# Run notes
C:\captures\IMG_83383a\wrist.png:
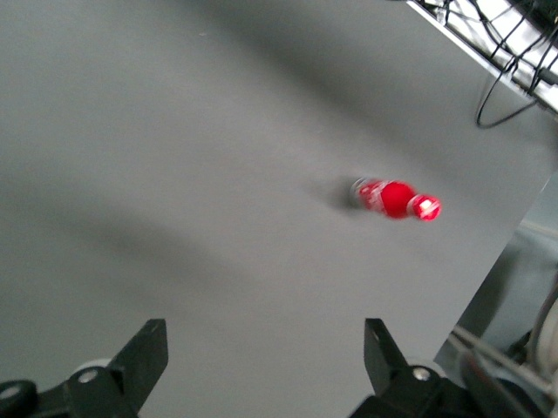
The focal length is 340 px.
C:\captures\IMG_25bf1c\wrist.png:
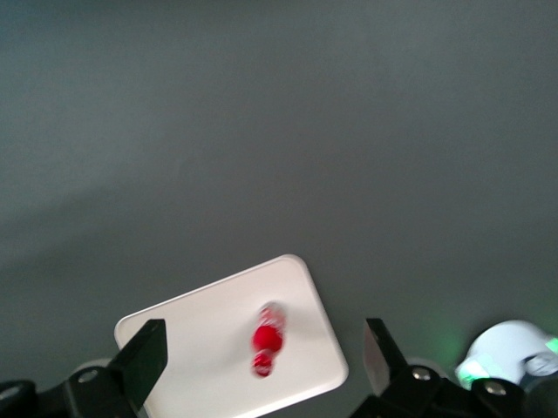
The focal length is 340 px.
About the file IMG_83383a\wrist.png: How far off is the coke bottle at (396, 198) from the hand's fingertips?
About 12.0 inches

